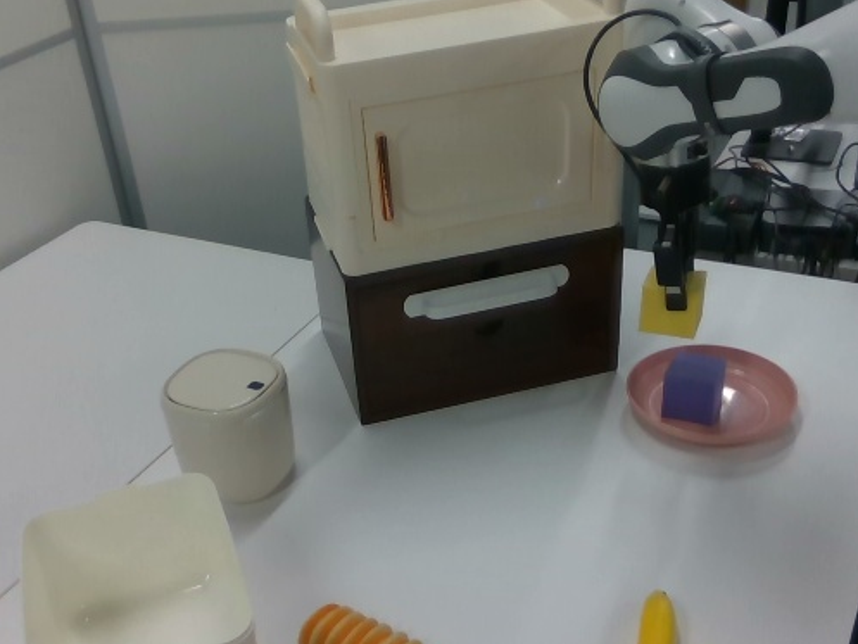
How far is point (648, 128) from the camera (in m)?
0.944
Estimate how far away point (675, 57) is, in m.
0.937
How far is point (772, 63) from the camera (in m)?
0.811
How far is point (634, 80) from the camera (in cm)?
93.7
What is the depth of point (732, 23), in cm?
97.3
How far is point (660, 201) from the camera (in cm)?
112.5
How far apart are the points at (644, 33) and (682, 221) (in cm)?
21.3
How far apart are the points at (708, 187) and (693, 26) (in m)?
0.192
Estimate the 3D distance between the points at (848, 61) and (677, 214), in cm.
35.7
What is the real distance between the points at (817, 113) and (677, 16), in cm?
25.0
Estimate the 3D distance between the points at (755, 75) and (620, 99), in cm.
14.8
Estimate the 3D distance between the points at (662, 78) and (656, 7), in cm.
14.1
